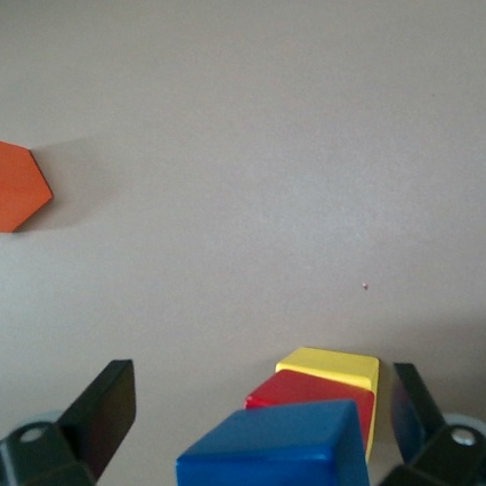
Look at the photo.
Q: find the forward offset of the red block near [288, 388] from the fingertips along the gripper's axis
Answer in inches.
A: 1.0 in
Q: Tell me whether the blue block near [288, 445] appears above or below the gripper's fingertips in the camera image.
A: Below
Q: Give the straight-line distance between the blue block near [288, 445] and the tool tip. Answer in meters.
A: 0.041 m
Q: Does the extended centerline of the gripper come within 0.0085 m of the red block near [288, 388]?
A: No
